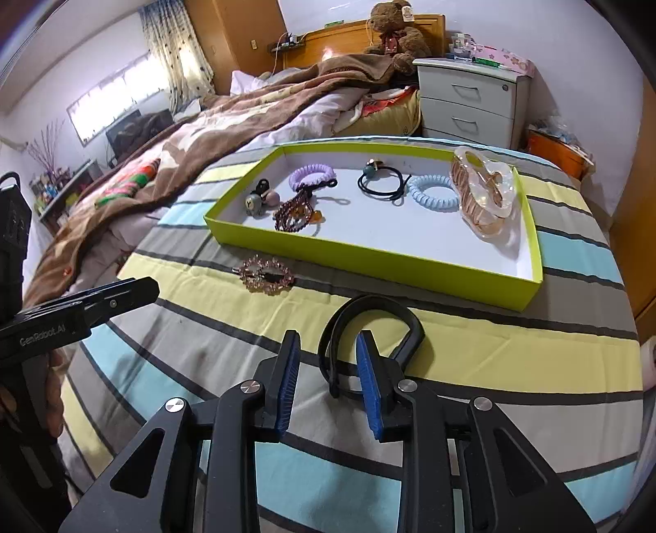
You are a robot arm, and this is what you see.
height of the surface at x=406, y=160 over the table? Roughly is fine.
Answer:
Its height is 15 mm.
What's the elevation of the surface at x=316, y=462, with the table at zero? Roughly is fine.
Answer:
Its height is 0 mm.
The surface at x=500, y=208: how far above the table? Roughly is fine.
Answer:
It's 31 mm up.
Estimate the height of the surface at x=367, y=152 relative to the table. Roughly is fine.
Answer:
Its height is 21 mm.
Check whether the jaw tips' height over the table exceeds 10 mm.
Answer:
Yes.
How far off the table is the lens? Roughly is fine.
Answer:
The camera is at 143 mm.
